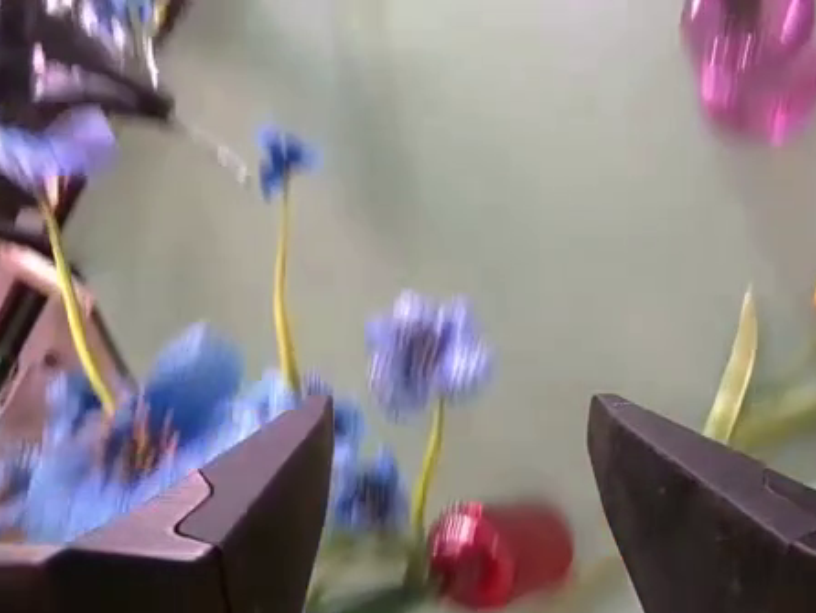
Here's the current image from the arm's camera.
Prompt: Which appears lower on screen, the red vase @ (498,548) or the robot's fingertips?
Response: the red vase @ (498,548)

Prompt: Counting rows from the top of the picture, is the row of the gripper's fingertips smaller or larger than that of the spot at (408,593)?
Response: smaller

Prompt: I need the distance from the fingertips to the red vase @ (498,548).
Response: 23.2 centimeters

